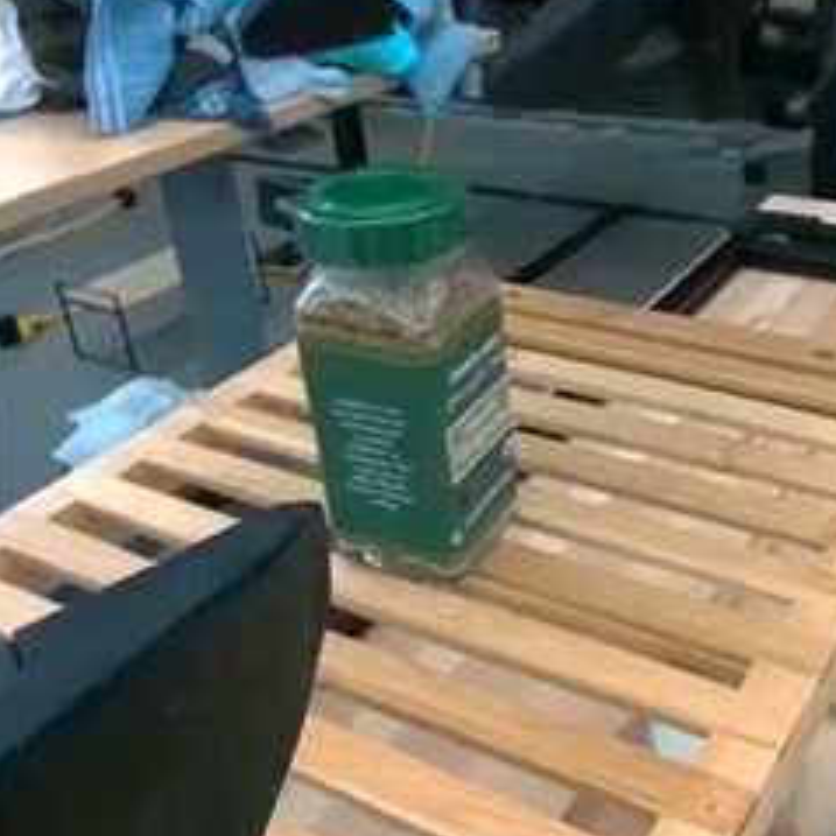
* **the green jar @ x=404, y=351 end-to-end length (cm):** 10.9
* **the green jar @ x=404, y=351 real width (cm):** 5.2
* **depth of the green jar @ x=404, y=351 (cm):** 28.5
